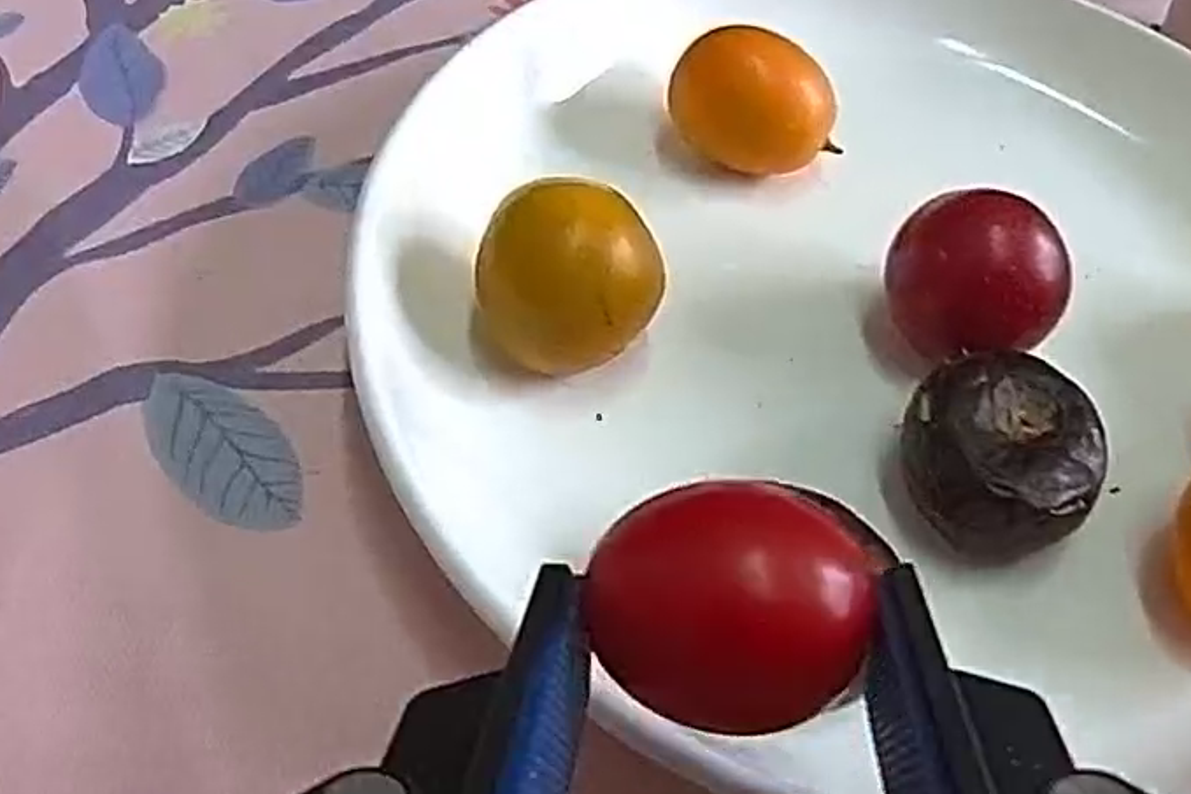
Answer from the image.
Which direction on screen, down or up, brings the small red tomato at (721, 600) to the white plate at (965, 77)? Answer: Up.
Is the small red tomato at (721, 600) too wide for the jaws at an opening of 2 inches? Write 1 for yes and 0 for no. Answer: 0
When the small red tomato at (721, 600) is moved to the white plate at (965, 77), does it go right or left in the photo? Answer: Right.
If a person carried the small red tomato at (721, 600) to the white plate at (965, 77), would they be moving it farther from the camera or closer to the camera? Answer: Farther.
